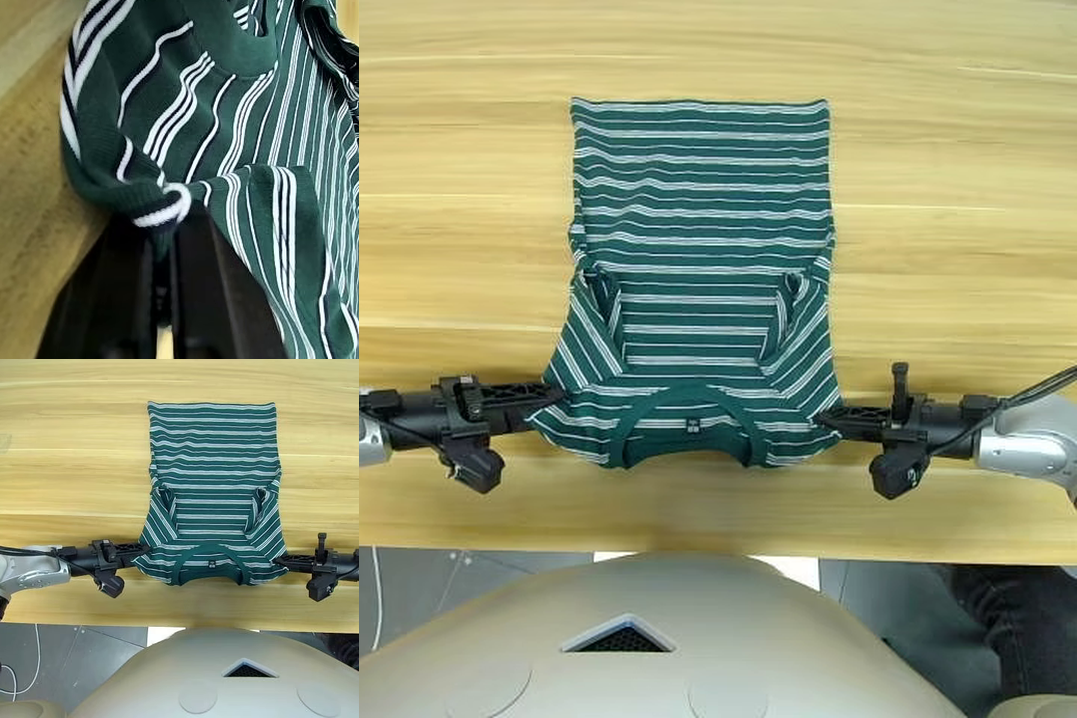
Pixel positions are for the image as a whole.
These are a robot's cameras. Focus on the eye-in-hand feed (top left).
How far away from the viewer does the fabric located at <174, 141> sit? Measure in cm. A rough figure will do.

about 11 cm

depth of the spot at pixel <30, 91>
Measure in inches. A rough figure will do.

about 3 in

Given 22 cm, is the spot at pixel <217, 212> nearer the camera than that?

yes

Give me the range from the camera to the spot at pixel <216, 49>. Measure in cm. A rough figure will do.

about 13 cm

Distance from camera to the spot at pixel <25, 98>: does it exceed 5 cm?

yes

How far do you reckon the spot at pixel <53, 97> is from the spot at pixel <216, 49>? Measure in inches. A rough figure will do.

about 3 in

